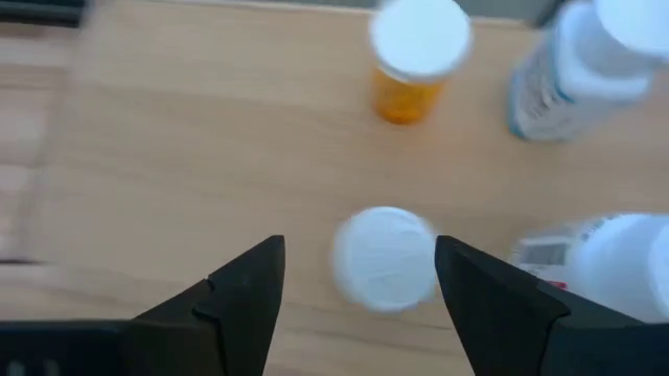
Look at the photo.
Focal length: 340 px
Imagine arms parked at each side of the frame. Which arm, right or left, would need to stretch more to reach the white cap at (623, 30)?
left
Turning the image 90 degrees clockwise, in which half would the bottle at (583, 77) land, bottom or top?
bottom
